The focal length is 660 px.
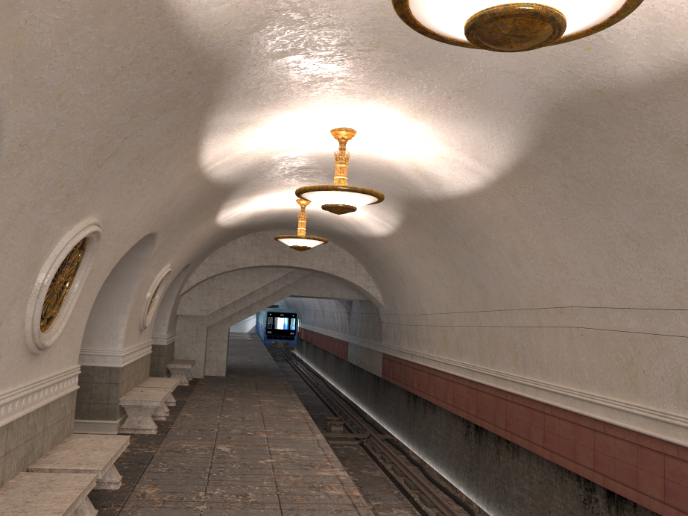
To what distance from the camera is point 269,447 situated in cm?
944

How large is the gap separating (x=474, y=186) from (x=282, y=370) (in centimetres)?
2800

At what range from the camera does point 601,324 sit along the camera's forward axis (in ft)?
23.0

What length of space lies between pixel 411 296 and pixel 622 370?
7659mm

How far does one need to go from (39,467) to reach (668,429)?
552 centimetres

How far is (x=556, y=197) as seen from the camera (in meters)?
6.61

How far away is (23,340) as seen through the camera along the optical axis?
516 centimetres

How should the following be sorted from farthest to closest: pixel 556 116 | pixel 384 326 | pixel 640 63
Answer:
pixel 384 326 → pixel 556 116 → pixel 640 63

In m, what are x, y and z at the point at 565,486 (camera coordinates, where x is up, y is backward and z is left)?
(-2.73, -7.97, -2.65)

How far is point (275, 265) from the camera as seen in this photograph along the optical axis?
669 inches

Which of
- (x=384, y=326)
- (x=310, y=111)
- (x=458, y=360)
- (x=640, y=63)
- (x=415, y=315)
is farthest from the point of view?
(x=384, y=326)

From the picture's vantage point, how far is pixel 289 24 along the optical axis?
14.6 feet

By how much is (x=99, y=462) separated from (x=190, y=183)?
3307 millimetres

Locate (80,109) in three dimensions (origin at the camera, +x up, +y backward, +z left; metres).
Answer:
(0.87, -3.86, 1.55)

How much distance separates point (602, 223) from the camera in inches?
245

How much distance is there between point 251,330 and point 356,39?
165 ft

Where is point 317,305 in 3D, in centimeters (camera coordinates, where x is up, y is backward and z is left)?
(-227, -3175, 125)

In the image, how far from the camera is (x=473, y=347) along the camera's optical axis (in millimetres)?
10985

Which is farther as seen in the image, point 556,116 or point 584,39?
point 556,116

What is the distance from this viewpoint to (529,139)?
19.8 ft

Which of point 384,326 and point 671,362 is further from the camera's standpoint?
point 384,326

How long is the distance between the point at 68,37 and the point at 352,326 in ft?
66.2

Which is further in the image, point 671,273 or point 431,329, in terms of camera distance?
point 431,329
